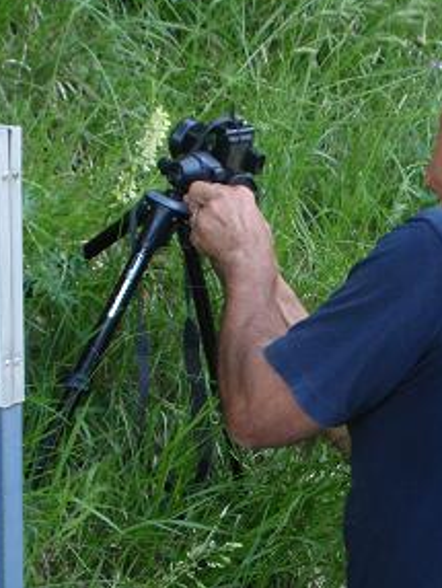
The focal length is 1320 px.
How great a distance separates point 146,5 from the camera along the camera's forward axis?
3733mm

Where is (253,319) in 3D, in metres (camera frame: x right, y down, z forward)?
(0.06, 0.05, 2.34)

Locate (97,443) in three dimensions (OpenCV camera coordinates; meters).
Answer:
(-0.25, 0.30, 2.66)

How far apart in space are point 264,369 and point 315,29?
2026 millimetres

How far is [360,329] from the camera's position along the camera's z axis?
209cm

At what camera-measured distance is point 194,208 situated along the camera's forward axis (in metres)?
2.43

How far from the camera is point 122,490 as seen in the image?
8.53 feet

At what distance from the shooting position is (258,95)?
11.6ft

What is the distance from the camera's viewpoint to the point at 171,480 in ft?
8.66

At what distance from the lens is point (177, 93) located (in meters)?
3.50

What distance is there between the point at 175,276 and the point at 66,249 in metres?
0.25

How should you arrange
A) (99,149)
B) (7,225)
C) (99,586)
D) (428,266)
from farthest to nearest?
(99,149) → (99,586) → (428,266) → (7,225)

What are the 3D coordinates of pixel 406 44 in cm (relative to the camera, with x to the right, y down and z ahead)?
(56, -75, 407)

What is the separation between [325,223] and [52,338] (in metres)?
0.94

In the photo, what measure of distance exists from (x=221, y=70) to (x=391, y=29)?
2.52ft

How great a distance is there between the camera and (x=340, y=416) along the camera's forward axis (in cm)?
214

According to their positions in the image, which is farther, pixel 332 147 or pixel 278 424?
pixel 332 147

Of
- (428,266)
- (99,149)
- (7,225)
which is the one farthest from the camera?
(99,149)

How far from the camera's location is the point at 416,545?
2.12m

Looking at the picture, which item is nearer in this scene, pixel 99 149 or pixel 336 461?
pixel 336 461

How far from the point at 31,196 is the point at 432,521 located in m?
1.25

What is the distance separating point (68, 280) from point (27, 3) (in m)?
0.96
